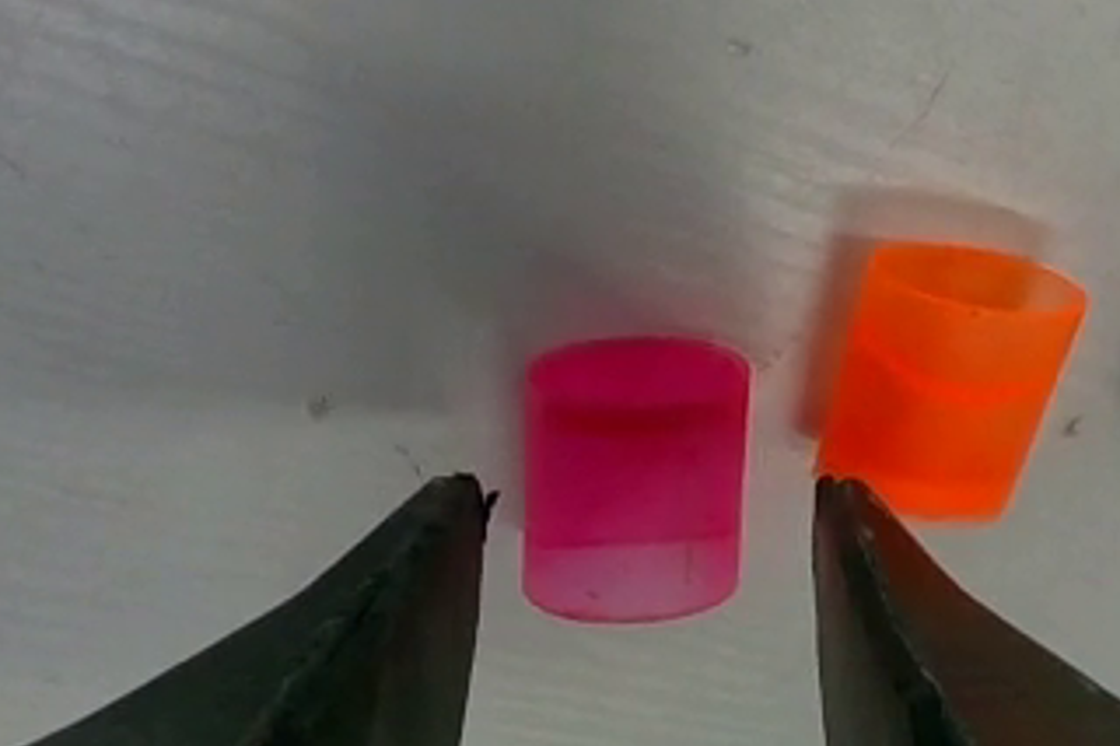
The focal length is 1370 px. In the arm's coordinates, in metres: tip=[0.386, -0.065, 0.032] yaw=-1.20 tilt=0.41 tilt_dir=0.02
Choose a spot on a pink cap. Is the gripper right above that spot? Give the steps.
Pink cap: at (631, 418)
Going straight down, the gripper lands at: (657, 454)
Offset right in the image ≈ -0.003 m
Offset up in the image ≈ 0.004 m
Image right, in the arm's axes = (cos(yaw), sin(yaw)) = (cos(-1.20), sin(-1.20)) = (0.362, -0.932)
Image up, in the arm's axes = (-sin(yaw), cos(yaw)) = (0.932, 0.362)
Move = offset right * image right + offset up * image up = -0.003 * (0.362, -0.932) + 0.004 * (0.932, 0.362) = (0.003, 0.004) m
New position = tip + move = (0.386, -0.065) + (0.003, 0.004) = (0.389, -0.061) m
Distance to move = sqrt(0.003^2 + 0.004^2) = 0.005 m
Lined up (within 0.02 m)? 0.005 < 0.02, so yes
